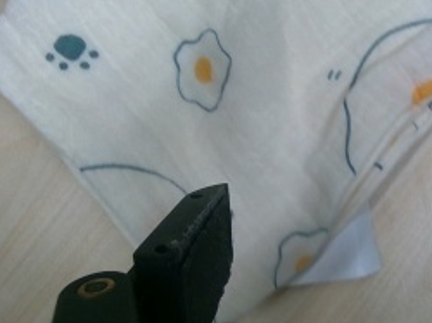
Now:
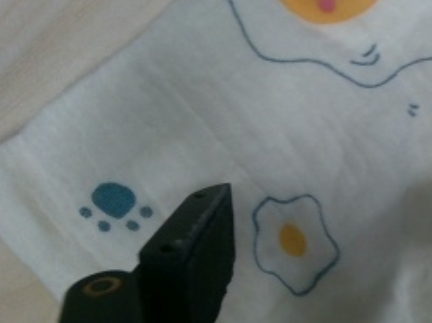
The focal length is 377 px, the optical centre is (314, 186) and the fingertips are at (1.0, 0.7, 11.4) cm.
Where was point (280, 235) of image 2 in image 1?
[195, 69]
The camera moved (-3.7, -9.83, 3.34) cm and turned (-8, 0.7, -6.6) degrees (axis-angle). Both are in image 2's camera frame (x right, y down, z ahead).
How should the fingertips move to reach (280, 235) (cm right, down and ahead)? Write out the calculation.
In image 1: (195, 69)
Lens distortion: small
Without the rotation = (195, 69) rotated by (8, -0.7, 6.6) degrees = (201, -7)
Shift in y = -7 - 235 = -242 px
Pixels from centre = -7 - 186 = -193 px
Depth = (focal length * move down - pixels from centre * move ahead) / shift = (377 * (-9.83) - (-193) * 3.34) / (-242) = (-3705.91 - (-644.62)) / (-242) = -3061.29 / (-242) = 12.6 cm
Right of the camera = (x - centre x) * depth / focal length = (280 - 314) * 12.6 / 377 = -1.1 cm
Down from the camera = (y - centre y) * depth / focal length = (235 - 186) * 12.6 / 377 = 1.6 cm
From the fingertips = (right, down, depth) - fingertips = (-1.1, 1.6, 12.6) - (1.0, 0.7, 11.4) = (-2.1, 0.9, 1.2) cm
Between the fingers? maybe
